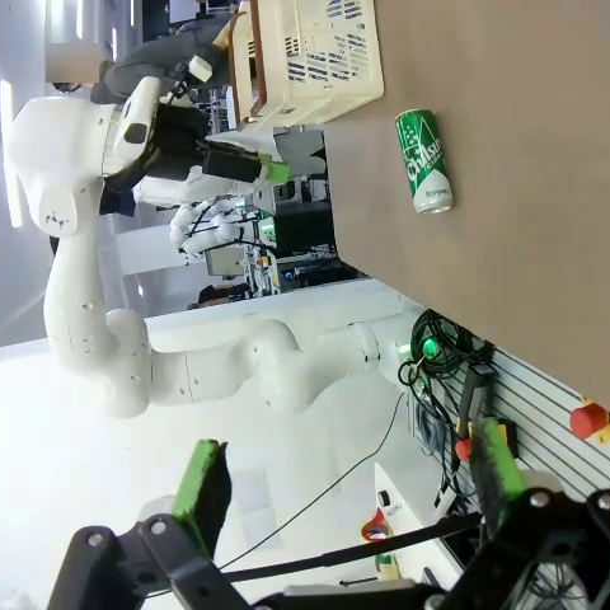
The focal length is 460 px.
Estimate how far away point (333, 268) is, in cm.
359.1
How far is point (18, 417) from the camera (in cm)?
158.3
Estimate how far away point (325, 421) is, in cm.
207.2
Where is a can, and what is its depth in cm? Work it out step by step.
Location: (425, 159)
Opposite edges: (405, 165), (444, 156)
Size in the image = sqrt((444 - 405)**2 + (165 - 156)**2) = 40 px
Real size ~ 5.1 cm
Distance from the camera = focal length * real size / size in the image = 460 * 5.1 / 40 = 58.6 cm
